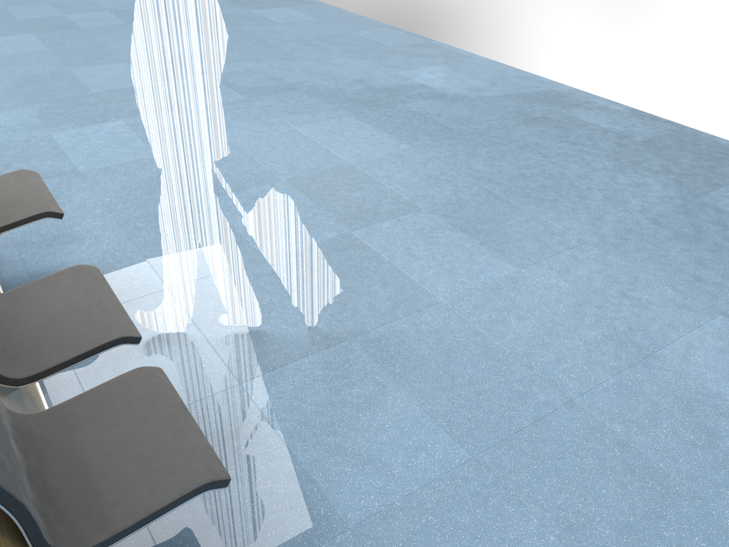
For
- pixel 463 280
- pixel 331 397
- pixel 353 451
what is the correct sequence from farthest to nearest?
1. pixel 463 280
2. pixel 331 397
3. pixel 353 451

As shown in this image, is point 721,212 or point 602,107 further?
point 602,107

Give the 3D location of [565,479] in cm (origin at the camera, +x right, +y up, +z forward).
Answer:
(65, -66, 210)

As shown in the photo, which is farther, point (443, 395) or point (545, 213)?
point (545, 213)

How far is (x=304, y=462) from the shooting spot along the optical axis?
6.98ft

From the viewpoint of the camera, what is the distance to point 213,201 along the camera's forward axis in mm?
2372

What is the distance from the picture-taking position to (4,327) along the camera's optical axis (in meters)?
2.06

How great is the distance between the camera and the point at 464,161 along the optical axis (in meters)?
4.23

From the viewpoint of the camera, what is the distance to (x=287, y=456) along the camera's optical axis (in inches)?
84.4

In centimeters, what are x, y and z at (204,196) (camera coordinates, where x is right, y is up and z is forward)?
(-58, 28, 236)

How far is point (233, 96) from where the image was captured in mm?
5198

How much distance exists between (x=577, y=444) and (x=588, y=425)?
106 mm

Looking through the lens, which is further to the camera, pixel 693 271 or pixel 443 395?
pixel 693 271

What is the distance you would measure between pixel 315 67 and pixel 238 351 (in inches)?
158

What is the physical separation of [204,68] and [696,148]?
12.2 ft

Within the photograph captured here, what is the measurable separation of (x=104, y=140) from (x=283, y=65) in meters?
2.14

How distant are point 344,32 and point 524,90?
96.4 inches

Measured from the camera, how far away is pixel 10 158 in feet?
13.3

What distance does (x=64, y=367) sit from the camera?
6.32 feet

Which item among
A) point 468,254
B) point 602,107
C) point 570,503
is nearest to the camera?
point 570,503

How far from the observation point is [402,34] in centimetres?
710

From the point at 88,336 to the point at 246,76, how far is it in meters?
4.13

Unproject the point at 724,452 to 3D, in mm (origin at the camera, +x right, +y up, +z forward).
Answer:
(1221, -606, 2220)
